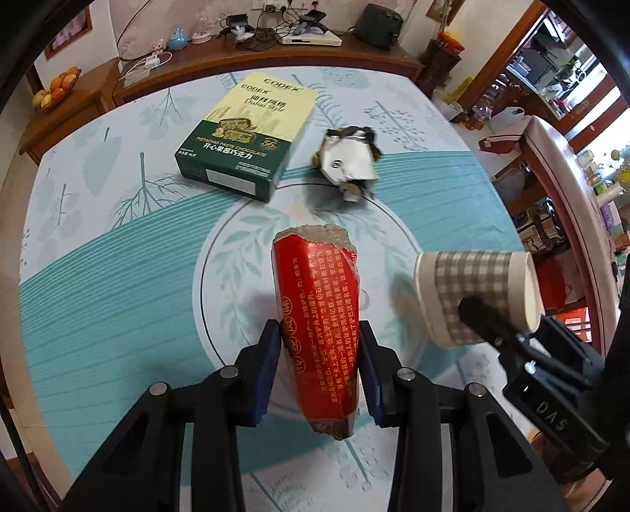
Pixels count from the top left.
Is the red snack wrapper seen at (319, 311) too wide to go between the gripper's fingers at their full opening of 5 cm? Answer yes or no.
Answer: no
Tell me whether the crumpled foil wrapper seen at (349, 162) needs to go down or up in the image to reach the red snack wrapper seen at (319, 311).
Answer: down
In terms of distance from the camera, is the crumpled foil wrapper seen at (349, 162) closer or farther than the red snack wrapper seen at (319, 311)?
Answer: farther
